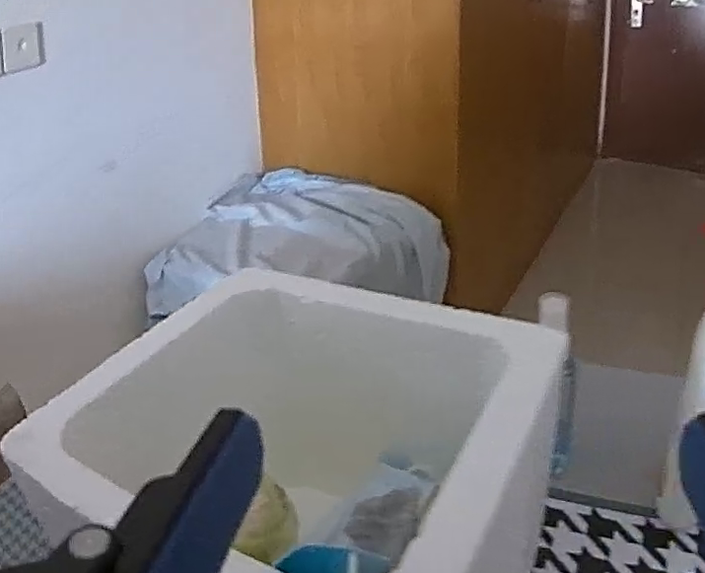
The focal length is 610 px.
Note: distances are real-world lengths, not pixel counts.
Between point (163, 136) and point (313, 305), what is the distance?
3.901ft

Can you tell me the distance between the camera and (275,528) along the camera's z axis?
275 mm

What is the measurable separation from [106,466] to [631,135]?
3.78 m

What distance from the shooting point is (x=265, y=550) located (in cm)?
27.1

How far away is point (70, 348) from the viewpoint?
122.2 cm

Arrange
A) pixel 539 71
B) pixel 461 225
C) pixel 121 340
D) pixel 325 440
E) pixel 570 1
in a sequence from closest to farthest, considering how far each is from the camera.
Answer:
pixel 325 440 < pixel 121 340 < pixel 461 225 < pixel 539 71 < pixel 570 1

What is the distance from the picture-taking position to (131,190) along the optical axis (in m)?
1.30

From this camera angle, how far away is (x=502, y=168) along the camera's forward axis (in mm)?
1728

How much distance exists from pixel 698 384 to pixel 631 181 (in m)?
3.23

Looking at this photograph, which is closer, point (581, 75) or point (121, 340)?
point (121, 340)

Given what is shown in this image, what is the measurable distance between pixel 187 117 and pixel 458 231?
732 millimetres

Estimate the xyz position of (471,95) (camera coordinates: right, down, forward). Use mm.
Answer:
(280, -463, 1391)

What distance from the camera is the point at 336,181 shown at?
5.106ft

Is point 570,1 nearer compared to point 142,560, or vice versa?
point 142,560

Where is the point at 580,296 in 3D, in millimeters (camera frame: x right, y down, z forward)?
(817, 40, 2073)

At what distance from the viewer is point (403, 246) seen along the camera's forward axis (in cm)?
136.1

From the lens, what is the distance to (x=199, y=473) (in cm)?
9.6

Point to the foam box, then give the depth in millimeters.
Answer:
(312, 470), 347 millimeters
